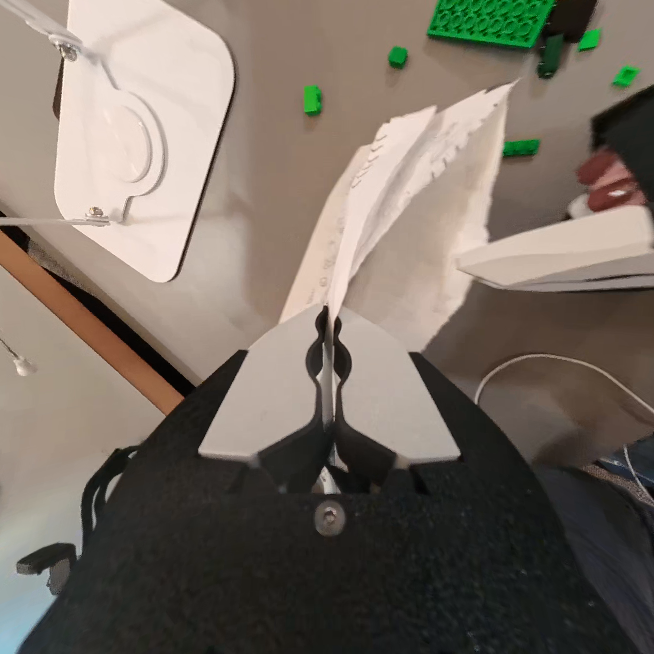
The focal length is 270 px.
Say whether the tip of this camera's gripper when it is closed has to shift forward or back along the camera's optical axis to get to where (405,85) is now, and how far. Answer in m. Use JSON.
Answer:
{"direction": "forward", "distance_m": 0.050}

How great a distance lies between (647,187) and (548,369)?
0.18 m

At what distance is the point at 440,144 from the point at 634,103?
6.0 centimetres

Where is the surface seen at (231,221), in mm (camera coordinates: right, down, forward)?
(-92, -100, 262)

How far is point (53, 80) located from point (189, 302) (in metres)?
0.24

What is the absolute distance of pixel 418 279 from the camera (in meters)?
0.14

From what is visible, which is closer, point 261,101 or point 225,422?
point 225,422

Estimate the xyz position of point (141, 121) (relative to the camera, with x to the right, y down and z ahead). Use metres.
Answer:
(-0.165, -0.183, 0.244)

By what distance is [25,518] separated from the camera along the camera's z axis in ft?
1.65

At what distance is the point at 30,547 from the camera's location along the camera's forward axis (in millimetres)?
539

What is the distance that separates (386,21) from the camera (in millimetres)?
186

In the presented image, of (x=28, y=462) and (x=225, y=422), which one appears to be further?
(x=28, y=462)

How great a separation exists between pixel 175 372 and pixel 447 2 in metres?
0.41

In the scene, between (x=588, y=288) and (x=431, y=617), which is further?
(x=588, y=288)

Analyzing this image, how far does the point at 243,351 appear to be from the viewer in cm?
9.6

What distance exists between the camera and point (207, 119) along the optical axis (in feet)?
0.77

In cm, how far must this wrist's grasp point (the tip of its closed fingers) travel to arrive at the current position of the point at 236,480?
9.7

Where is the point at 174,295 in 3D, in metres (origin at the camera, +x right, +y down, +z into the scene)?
(-0.170, -0.036, 0.307)

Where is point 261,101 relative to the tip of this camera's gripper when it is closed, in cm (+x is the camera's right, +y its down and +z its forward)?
(-5.4, -17.3, 7.8)

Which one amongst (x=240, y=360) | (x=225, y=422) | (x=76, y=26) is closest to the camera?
(x=225, y=422)

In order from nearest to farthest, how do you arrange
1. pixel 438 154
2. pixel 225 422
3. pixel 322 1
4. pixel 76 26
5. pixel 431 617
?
pixel 431 617
pixel 225 422
pixel 438 154
pixel 322 1
pixel 76 26

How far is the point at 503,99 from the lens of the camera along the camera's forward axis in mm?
115

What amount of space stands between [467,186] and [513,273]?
0.153ft

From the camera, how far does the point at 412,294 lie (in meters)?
0.14

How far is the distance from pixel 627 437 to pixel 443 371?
0.487ft

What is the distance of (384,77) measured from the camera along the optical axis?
19.6 centimetres

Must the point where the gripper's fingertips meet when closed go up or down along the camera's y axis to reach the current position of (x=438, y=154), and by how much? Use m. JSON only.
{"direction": "up", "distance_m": 0.063}
